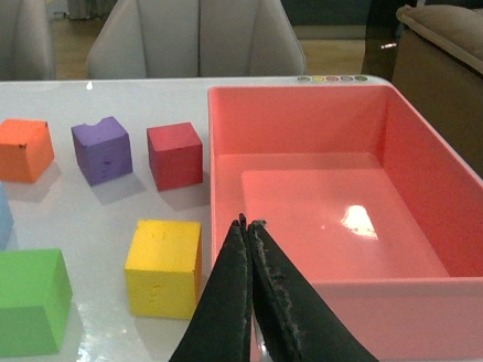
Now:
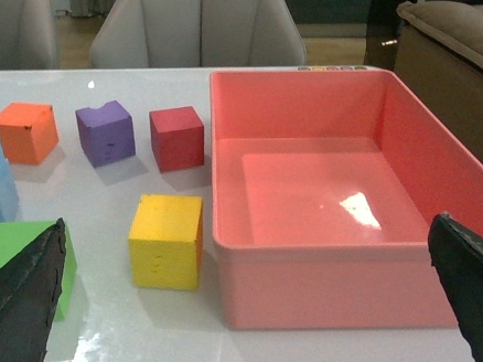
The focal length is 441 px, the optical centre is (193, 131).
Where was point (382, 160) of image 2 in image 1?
[384, 177]
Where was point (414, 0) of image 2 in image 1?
[413, 4]
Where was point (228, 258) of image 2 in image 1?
hidden
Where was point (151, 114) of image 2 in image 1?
[148, 131]
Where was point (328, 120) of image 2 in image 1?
[328, 136]
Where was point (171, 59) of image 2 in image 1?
[169, 67]
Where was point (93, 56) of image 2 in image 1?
[90, 67]
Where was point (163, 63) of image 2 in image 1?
[161, 72]
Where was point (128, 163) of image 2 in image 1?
[125, 181]
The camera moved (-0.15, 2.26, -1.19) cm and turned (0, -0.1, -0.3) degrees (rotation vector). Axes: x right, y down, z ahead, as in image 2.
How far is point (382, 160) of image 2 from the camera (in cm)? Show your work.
Same point in image 1: (384, 177)
Lens distortion: small
Corrected for the turn = (384, 177) rotated by (0, 0.1, 0.3) degrees = (385, 178)
Shift in y = 178 - 160 = 18 px
Pixels from centre = 178 - 131 = 47 px
Depth = (focal length * move down - pixels from centre * move ahead) / shift = (441 * 2.26 - 47 * (-1.19)) / 18 = (996.66 - (-55.93)) / 18 = 1052.59 / 18 = 58.5 cm
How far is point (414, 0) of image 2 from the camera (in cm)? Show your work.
Same point in image 1: (413, 4)
Lens distortion: small
Corrected for the turn = (413, 4) rotated by (0, 0.1, 0.3) degrees = (415, 5)
Shift in y = 5 - 0 = 5 px, too small to triangulate
Depth ~ 181.8 cm
